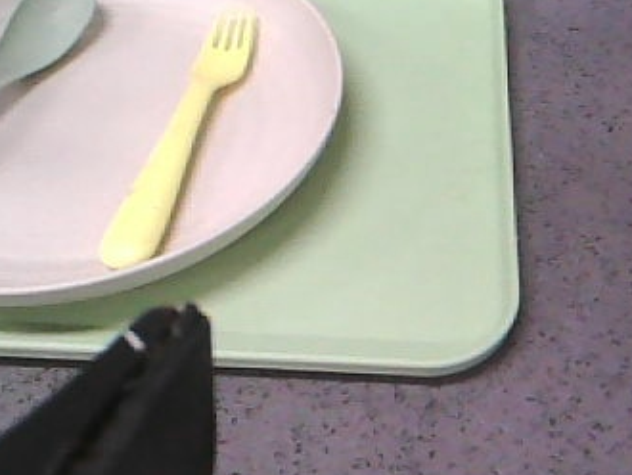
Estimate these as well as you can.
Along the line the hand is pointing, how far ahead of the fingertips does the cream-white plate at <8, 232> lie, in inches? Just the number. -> 9.3
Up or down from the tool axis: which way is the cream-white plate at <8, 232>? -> down
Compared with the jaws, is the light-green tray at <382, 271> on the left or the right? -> left
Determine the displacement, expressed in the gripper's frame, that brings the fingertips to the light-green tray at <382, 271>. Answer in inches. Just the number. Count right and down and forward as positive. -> -0.5, 4.5, 8.7
